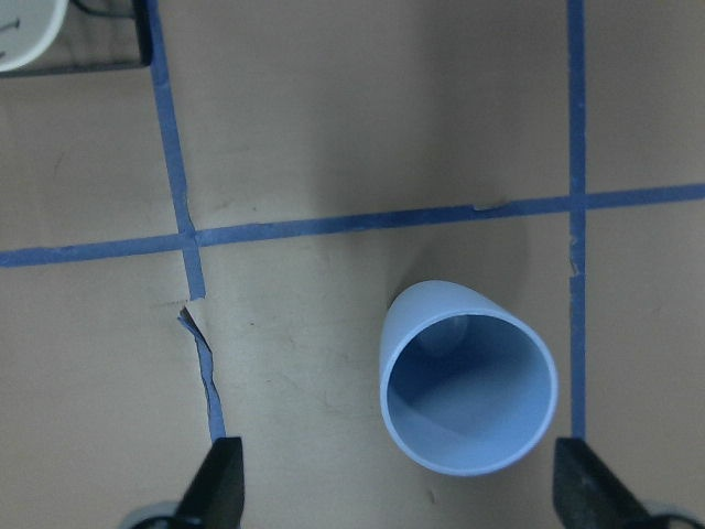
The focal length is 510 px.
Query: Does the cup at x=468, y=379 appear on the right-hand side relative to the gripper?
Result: yep
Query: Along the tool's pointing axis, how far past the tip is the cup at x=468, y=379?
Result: 136mm
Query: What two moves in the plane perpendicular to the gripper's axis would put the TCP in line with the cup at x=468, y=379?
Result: right: 52mm and down: 24mm
